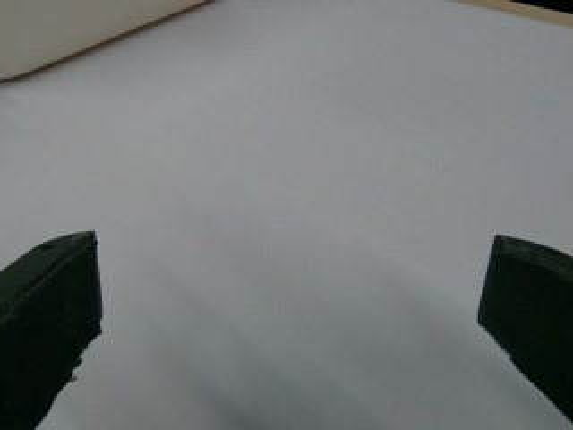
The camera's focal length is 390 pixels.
deeper object, the surface at 81,260 vs the surface at 31,101 ... The surface at 31,101.
depth difference (the surface at 77,36 farther than the surface at 443,398) ... 13.8 centimeters.
the surface at 278,43 to the surface at 206,398 depth separation ... 17.4 centimeters.
the surface at 31,101 ↔ the surface at 77,36 distance ... 6.3 centimeters.
